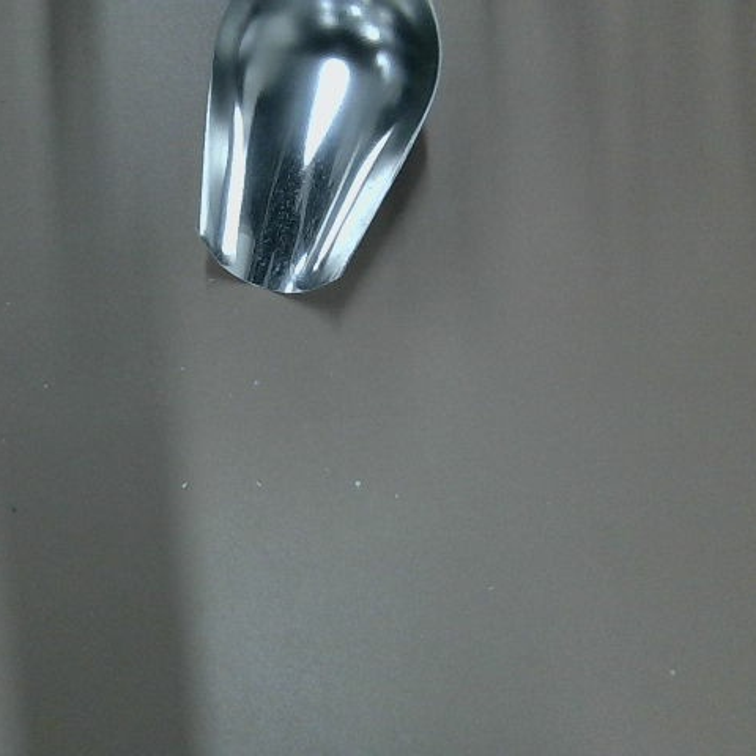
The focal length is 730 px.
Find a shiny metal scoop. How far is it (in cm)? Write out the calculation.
Location: (323, 85)
Endpoints: (207, 135), (408, 150)
Size in the image = √((408 − 207)² + (150 − 135)²) = 202 px
Physical size ≈ 8.9 cm
Distance = focal length × physical size ÷ size in the image = 730 × 8.9 ÷ 202 = 32.2 cm
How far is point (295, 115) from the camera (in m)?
0.321
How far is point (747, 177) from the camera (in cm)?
34.2
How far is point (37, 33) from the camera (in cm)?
34.7
